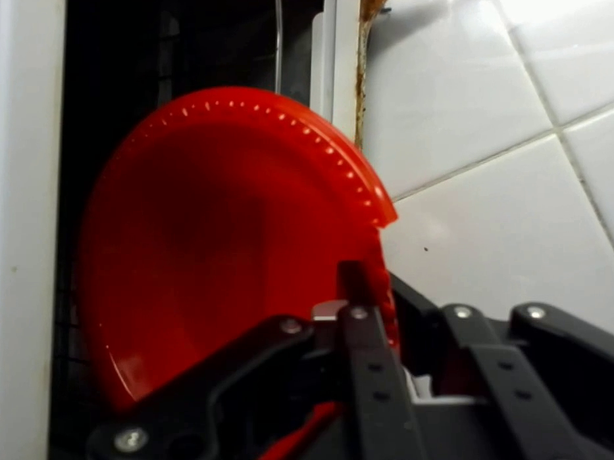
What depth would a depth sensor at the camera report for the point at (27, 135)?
Somewhere near 11.1 cm.
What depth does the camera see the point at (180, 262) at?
Somewhere near 21.5 cm.
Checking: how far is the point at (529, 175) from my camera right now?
It's roughly 24.2 cm from the lens.
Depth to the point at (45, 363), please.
Somewhere near 11.4 cm.
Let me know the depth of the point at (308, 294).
The point at (308, 294) sits about 19.6 cm away.
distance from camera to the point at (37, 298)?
Its depth is about 11.3 cm.
